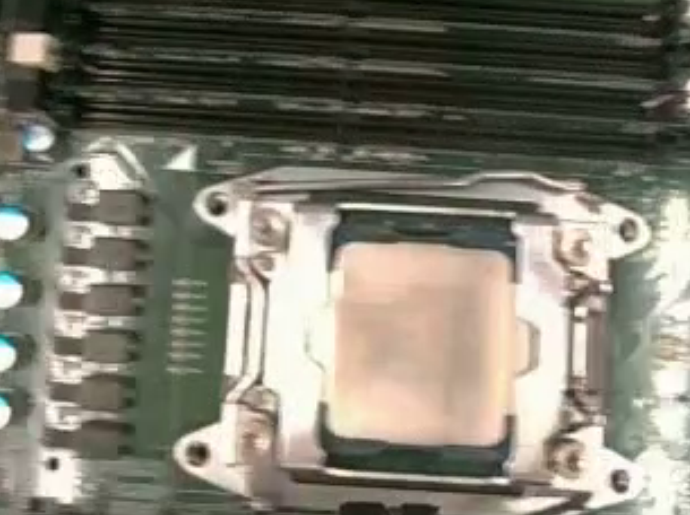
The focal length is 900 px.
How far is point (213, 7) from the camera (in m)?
0.21
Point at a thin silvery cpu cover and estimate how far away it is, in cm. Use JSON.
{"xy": [268, 326], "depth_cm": 19.7}
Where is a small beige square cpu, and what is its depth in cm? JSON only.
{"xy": [419, 344], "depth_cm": 19.5}
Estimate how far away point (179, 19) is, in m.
0.21
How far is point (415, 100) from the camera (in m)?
0.21
